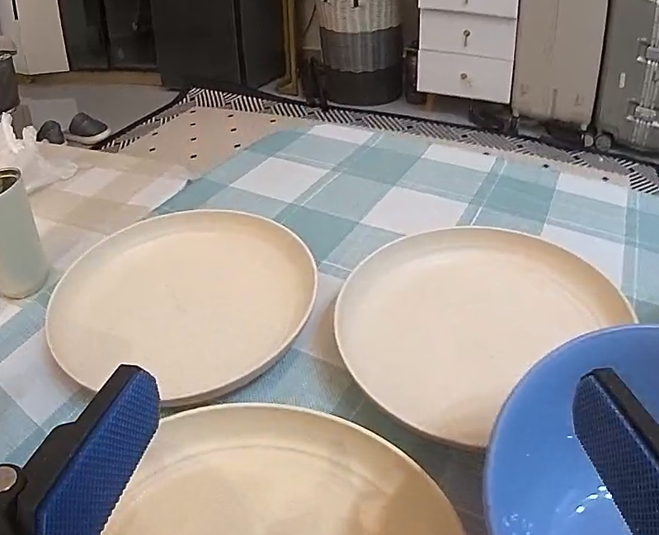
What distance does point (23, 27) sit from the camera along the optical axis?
2.743 m

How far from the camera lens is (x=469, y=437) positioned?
28.6cm

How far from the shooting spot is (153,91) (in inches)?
96.12

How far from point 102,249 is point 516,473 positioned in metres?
0.376

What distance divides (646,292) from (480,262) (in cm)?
15.5

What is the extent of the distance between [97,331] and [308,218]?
0.761 ft

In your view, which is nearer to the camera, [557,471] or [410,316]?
[557,471]

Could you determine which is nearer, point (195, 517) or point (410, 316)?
point (195, 517)

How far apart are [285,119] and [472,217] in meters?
1.672

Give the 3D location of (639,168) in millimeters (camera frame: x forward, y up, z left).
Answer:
(1591, 350, -1135)

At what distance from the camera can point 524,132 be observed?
1828 mm

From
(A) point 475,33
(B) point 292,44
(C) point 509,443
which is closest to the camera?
(C) point 509,443

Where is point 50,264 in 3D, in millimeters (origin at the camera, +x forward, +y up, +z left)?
(605, -1, 372)

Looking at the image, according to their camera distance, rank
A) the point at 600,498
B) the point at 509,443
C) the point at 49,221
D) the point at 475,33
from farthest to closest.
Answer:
the point at 475,33 → the point at 49,221 → the point at 600,498 → the point at 509,443

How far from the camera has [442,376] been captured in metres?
0.329

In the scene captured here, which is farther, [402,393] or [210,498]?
[402,393]

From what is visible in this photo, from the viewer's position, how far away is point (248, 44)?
2167mm

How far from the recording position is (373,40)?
6.428ft

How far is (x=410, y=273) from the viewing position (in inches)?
15.99

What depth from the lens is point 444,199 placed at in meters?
0.515

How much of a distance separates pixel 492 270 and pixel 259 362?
207 millimetres

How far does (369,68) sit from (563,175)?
165.6 cm

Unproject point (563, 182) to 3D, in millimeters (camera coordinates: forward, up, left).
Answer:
(538, 96, -270)
